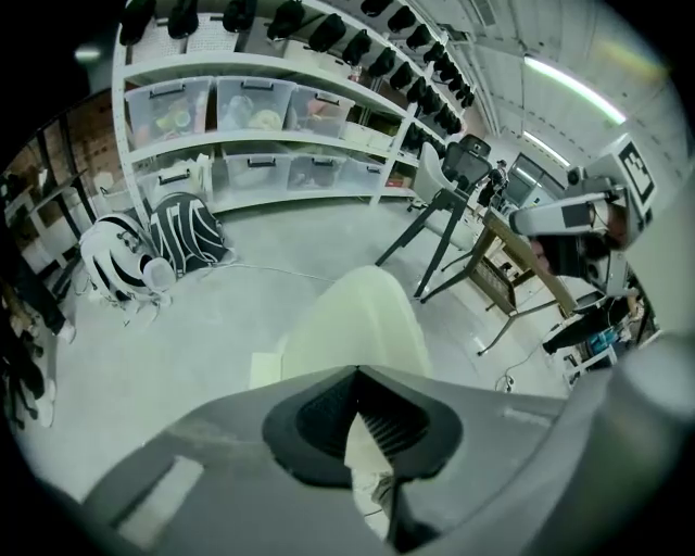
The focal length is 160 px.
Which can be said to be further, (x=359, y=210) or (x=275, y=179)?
(x=359, y=210)

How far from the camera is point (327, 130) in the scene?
86.4 cm

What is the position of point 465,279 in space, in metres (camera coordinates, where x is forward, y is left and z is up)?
(1.305, -1.012, 0.027)

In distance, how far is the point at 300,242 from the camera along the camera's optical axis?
3.344 feet

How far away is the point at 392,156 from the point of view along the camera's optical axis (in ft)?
4.321

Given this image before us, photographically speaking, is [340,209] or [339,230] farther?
[340,209]

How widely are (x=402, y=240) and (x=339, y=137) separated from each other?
90.2 centimetres

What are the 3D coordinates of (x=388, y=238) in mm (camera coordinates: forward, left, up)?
(1352, -304, 377)

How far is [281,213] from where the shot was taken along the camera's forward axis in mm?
1180

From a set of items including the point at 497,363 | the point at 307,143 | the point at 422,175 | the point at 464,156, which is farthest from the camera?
the point at 464,156

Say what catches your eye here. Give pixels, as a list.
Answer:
- raised lid (361,325)

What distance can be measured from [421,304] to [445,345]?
0.929 feet

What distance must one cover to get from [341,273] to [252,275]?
1.602 ft

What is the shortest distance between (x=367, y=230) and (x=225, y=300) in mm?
1122

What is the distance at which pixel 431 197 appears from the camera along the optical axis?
672 mm

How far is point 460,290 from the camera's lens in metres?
1.186

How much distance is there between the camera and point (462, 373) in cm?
73.4

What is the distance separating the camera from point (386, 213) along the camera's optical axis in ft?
5.531
